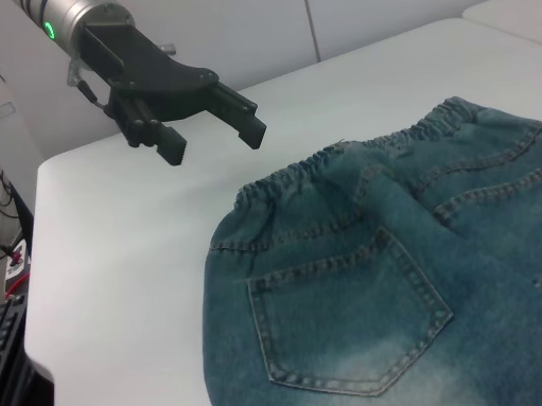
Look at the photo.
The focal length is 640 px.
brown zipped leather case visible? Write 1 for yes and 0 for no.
0
Any waist in view? Write 1 for yes and 0 for no.
1
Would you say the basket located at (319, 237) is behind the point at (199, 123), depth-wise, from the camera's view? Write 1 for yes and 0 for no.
This photo doesn't show any basket.
